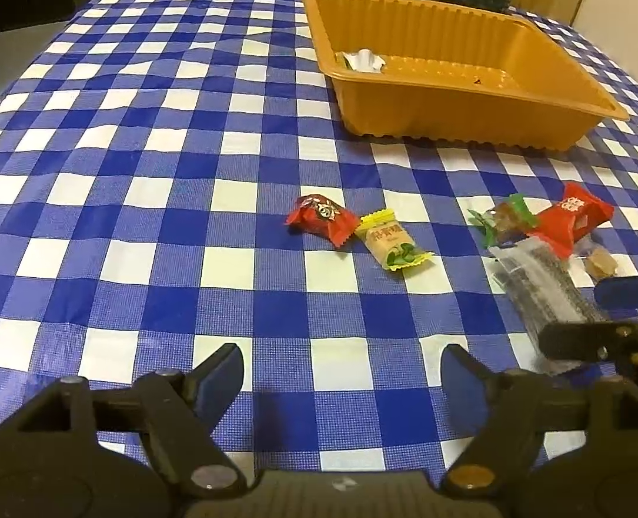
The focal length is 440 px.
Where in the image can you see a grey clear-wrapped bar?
(544, 285)

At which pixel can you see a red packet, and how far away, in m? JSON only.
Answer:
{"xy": [573, 217], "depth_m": 0.255}

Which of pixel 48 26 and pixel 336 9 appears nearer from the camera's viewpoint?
pixel 336 9

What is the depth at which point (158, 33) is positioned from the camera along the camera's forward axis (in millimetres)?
419

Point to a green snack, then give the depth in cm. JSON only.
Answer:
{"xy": [505, 220], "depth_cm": 27.0}

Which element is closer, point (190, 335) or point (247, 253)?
point (190, 335)

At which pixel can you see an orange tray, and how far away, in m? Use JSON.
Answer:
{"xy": [550, 132], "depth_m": 0.332}

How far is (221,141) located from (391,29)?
250 mm

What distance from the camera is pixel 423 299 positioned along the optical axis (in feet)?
0.78

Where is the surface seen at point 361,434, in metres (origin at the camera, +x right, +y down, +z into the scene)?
(0.018, 0.078, 0.183)

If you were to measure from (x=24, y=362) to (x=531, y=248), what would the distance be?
0.948ft

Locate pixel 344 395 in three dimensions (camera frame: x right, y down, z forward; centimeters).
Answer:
(1.1, 6.3, 19.5)

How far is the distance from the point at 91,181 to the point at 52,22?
681 mm

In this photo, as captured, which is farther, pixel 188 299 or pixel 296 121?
pixel 296 121

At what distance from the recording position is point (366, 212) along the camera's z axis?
27.7cm

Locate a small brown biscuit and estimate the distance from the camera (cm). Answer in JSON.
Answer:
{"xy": [603, 264], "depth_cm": 25.6}

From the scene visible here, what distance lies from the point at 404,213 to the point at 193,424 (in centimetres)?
23.0

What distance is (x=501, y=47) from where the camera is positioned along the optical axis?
17.32 inches

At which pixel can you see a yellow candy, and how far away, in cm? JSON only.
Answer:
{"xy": [392, 241], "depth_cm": 24.8}

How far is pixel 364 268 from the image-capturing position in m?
0.25

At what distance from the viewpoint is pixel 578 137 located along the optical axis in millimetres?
338

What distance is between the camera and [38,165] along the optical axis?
263 millimetres

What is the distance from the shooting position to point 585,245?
27.1 centimetres
